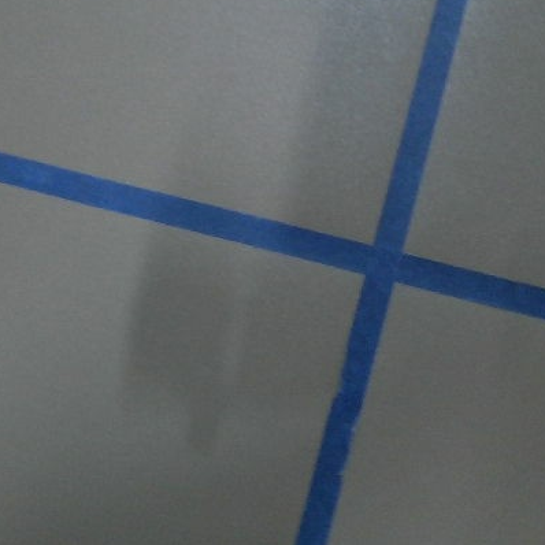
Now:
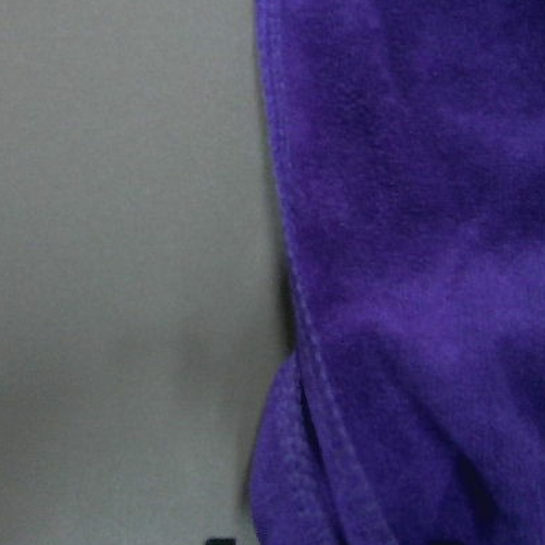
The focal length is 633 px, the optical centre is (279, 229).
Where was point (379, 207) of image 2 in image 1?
out of view
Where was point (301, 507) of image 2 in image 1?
out of view
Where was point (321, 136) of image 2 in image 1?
out of view
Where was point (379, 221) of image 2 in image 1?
out of view
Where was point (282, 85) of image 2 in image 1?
out of view
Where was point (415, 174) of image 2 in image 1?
out of view
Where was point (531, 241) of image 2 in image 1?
out of view
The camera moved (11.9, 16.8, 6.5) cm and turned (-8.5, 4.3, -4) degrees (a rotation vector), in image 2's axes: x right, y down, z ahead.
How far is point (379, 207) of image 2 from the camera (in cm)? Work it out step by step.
Same point in image 1: out of view, so can't triangulate
Depth ~ 18.6 cm
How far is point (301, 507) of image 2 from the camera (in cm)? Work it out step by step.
Same point in image 1: out of view, so can't triangulate
Depth ~ 17.1 cm
